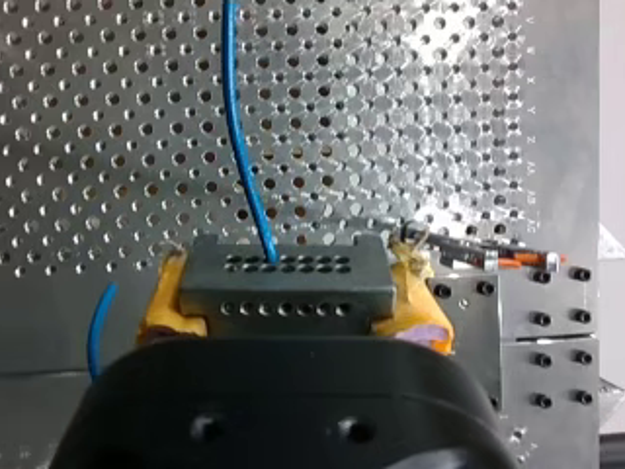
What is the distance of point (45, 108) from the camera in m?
0.38

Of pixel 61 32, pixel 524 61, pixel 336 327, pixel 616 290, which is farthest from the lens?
pixel 616 290

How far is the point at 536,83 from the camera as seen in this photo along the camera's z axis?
16.34 inches

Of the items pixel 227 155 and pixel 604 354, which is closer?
pixel 227 155

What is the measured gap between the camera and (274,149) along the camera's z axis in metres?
0.40

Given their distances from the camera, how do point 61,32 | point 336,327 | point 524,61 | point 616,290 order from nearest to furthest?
point 336,327
point 61,32
point 524,61
point 616,290

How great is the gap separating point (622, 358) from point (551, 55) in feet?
0.79

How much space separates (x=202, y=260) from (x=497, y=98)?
0.34m

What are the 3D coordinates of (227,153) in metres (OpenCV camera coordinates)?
(-0.058, -0.055, 0.395)

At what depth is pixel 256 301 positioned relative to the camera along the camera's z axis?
0.12 metres

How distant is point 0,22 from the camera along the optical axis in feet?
1.22

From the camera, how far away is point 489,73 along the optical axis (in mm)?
411

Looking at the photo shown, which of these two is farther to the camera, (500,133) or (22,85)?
(500,133)

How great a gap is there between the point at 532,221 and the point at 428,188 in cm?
7.8

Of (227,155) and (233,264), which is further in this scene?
(227,155)

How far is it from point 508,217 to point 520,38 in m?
0.12

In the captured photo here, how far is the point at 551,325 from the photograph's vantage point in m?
0.43

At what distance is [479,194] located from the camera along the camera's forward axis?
417 mm

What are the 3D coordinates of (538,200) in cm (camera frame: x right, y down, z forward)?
(15.9, -2.4, 42.2)

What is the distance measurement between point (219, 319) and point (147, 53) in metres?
0.31

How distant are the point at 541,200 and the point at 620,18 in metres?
0.14

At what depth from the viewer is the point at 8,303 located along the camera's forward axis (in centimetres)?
38.8

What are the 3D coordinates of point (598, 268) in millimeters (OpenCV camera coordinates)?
(214, 26, 450)
